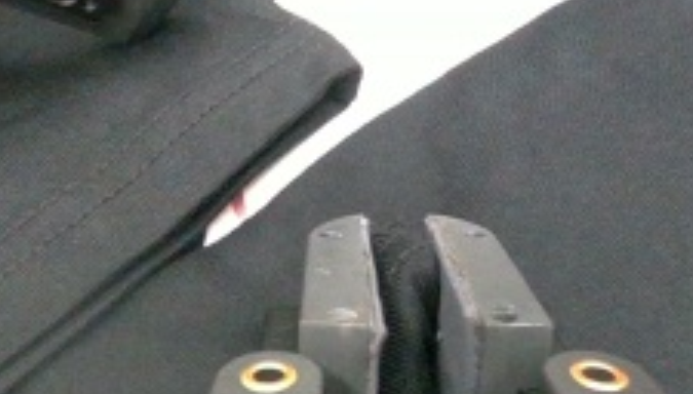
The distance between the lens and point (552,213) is 12.4 centimetres.
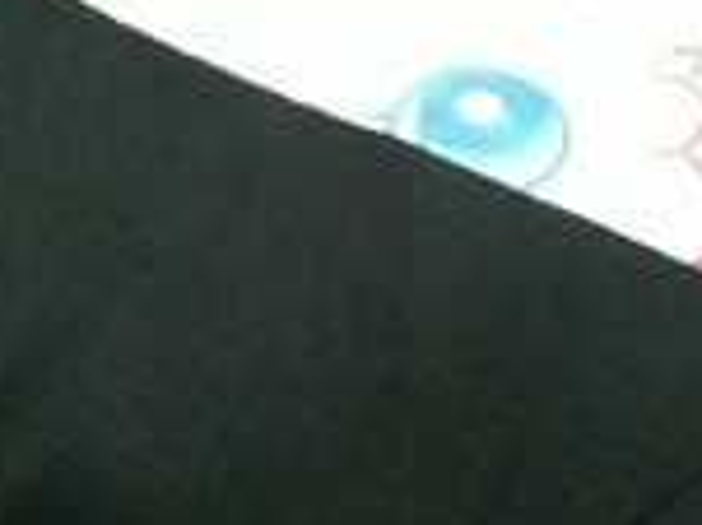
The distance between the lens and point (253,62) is 13.1 centimetres.
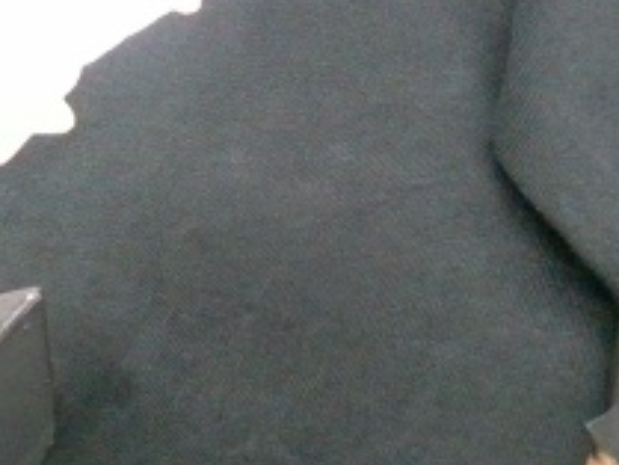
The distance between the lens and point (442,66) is 13.2 centimetres.
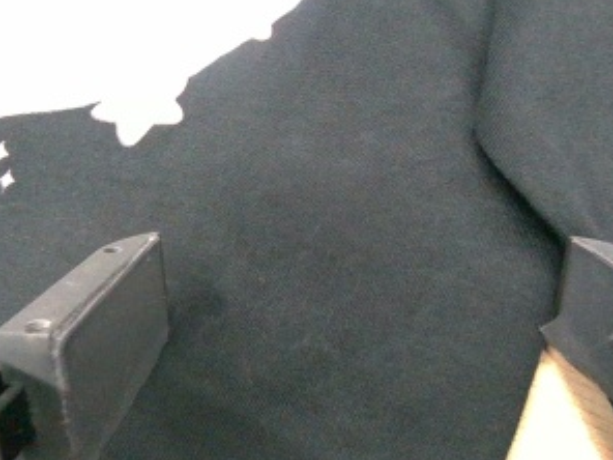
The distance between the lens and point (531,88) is 12.0 centimetres.
